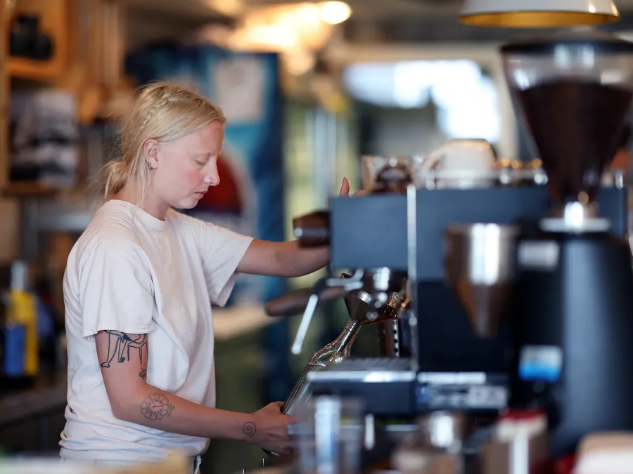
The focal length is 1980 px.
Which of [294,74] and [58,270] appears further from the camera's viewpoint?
[294,74]

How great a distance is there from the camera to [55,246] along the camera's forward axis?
893 centimetres

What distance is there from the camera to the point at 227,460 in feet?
28.9

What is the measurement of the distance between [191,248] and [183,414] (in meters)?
0.73

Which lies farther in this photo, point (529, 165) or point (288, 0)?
point (288, 0)

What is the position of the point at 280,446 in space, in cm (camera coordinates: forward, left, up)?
(386, 7, -41)

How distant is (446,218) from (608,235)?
310mm

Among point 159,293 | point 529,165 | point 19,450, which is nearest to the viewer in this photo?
point 529,165

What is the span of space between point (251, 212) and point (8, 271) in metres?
3.45

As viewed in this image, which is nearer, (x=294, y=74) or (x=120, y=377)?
(x=120, y=377)

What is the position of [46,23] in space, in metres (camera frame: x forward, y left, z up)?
(7.99, 1.09, 0.86)

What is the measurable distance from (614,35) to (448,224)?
0.41m

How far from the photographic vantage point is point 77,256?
414 centimetres

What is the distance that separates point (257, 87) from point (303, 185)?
9.36 feet

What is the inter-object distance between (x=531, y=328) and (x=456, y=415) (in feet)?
0.57

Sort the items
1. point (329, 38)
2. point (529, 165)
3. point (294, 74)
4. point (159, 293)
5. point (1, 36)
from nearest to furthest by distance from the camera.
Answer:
point (529, 165)
point (159, 293)
point (1, 36)
point (294, 74)
point (329, 38)

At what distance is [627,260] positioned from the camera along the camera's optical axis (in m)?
2.95

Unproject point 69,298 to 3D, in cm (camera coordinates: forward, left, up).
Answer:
(420, 52, -13)

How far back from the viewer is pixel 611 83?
2973 mm

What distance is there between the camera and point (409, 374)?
322 centimetres

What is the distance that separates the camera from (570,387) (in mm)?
2905

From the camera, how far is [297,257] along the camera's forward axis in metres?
4.81

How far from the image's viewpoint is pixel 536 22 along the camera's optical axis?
4.74 m
